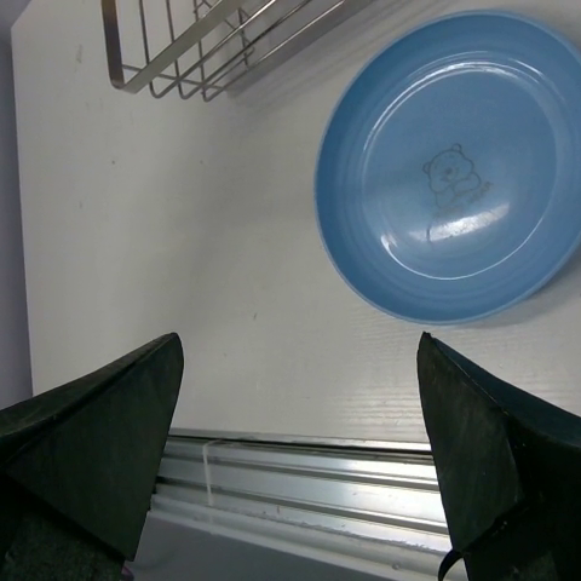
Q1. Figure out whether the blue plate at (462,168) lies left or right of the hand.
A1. Right.

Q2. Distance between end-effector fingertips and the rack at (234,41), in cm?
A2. ~41.7 centimeters.

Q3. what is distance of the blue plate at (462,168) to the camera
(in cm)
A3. ~32.2 centimeters.

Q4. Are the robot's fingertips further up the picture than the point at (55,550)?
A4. Yes.

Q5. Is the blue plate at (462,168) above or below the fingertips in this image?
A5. Above.

